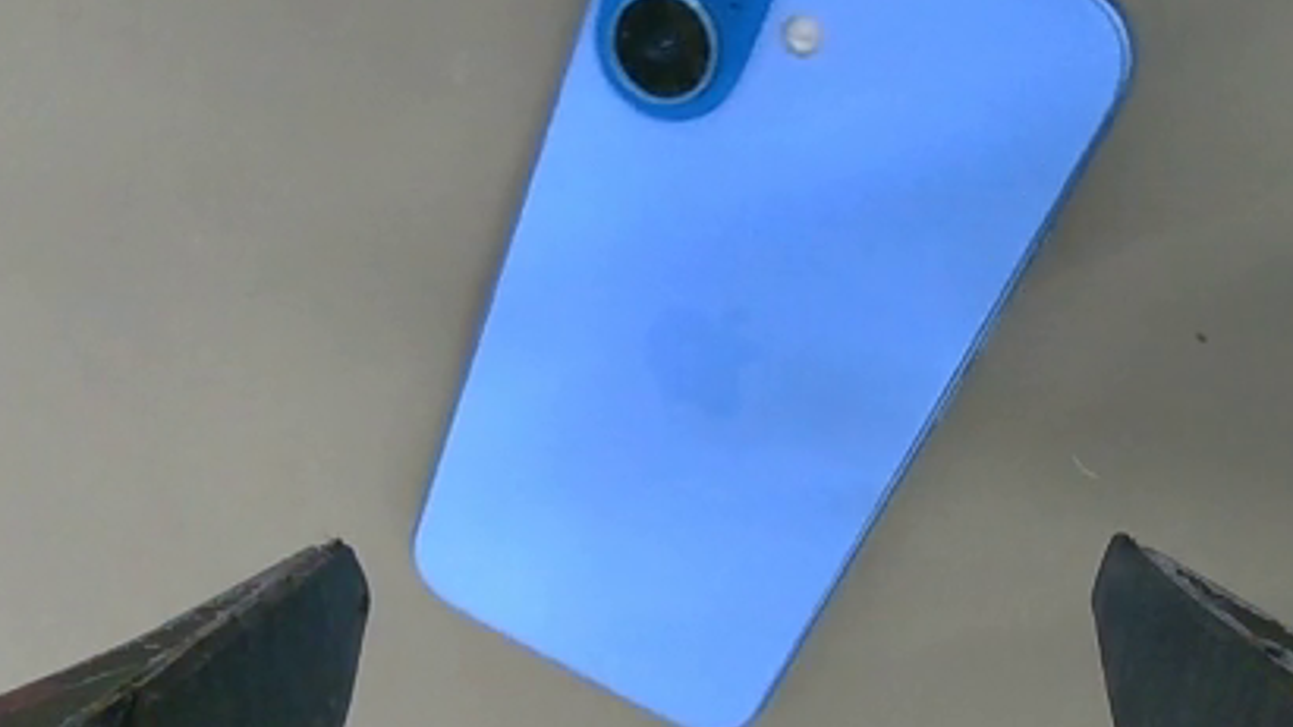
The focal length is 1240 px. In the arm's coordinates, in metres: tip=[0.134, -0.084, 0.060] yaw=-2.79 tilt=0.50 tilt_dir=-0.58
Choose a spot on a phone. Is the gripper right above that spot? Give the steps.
Phone: at (835, 108)
Spot straight below the gripper: (828, 404)
Gap right in the picture ≈ -0.001 m
Gap up in the picture ≈ 0.045 m
Picture right, in the arm's axes = (cos(yaw), sin(yaw)) = (cos(-2.79), sin(-2.79)) = (-0.939, -0.344)
Picture up, in the arm's axes = (-sin(yaw), cos(yaw)) = (0.344, -0.939)
Move = gap right × picture right + gap up × picture up = -0.001 × (-0.939, -0.344) + 0.045 × (0.344, -0.939) = (0.016, -0.042) m
Goal = tip + move = (0.134, -0.084) + (0.016, -0.042) = (0.150, -0.126) m
Length of the move = √(0.016² + (-0.042)²) = 0.045 m
Lined up (within 0.02 m)? 0.045 ≥ 0.02, so no
